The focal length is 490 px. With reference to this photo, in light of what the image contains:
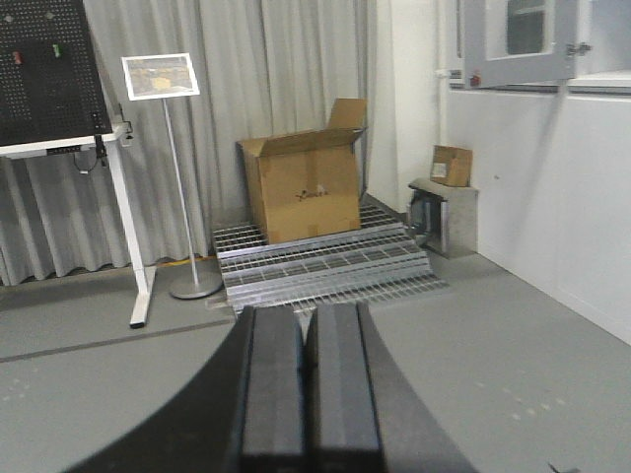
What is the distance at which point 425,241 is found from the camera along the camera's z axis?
273.3cm

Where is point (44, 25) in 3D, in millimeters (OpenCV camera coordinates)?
(-970, -706, 1827)

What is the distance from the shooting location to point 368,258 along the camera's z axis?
7.652 feet

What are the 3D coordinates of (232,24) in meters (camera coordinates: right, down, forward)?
(-0.392, -1.027, 2.638)

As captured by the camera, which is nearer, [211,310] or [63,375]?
[63,375]

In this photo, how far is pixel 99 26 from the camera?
2.452 metres

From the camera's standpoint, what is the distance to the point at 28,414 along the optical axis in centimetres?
163.3

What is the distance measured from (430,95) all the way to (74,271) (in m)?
2.283

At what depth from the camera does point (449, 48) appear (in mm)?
2578

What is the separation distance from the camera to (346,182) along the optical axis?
237.9 cm

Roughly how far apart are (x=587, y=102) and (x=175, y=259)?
2170 millimetres

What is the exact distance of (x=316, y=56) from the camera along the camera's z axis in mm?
2760

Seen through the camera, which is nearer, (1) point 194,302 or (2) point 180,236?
(1) point 194,302

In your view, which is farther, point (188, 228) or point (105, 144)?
point (188, 228)

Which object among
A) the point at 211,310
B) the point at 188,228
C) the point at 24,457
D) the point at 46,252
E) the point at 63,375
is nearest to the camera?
the point at 24,457

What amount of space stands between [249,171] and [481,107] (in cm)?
120.1

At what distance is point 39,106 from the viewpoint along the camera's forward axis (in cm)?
189.0

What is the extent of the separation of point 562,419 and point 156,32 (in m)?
2.424

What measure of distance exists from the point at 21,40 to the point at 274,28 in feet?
4.274

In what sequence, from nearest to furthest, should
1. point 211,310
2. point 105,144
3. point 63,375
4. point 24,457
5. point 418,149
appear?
1. point 24,457
2. point 63,375
3. point 105,144
4. point 211,310
5. point 418,149

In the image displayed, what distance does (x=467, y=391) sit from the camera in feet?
5.116

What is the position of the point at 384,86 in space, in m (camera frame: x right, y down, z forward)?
(0.465, -0.754, 2.869)

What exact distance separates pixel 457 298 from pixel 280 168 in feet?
3.244
